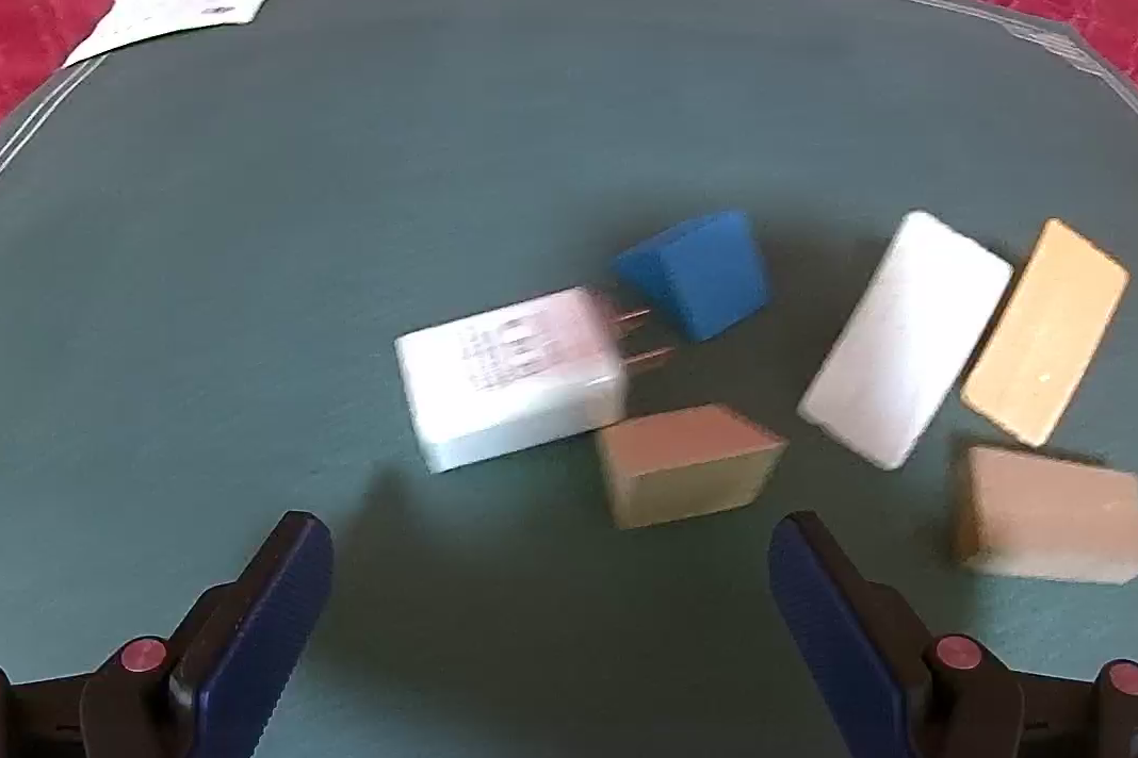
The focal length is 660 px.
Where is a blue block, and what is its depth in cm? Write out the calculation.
Position in the image: (701, 270)
Endpoints: (672, 228), (723, 330)
Span in the image = sqrt((723 - 672)^2 + (330 - 228)^2) = 114 px
True span ≈ 3.0 cm
Distance = focal length * true span / span in the image = 660 * 3.0 / 114 = 17.4 cm
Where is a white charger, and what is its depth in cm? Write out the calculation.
Position in the image: (518, 377)
Endpoints: (409, 407), (618, 348)
Span in the image = sqrt((618 - 409)^2 + (407 - 348)^2) = 217 px
True span ≈ 4.5 cm
Distance = focal length * true span / span in the image = 660 * 4.5 / 217 = 13.7 cm
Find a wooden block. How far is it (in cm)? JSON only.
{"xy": [1039, 352], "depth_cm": 14.4}
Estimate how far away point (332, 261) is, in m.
0.190
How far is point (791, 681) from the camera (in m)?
0.113
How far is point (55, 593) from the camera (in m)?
0.117
